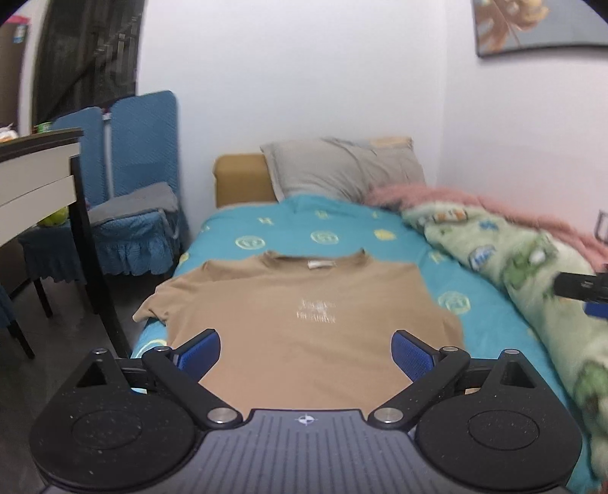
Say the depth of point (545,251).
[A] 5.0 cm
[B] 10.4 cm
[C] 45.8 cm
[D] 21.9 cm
[C]
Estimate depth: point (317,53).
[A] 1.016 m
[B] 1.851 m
[A]
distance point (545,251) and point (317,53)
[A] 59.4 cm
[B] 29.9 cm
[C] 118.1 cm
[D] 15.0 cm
[C]
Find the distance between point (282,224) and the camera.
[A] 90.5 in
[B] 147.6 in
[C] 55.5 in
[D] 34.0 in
[D]
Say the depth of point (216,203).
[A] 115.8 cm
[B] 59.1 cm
[A]
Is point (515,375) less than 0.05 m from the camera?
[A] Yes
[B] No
[B]
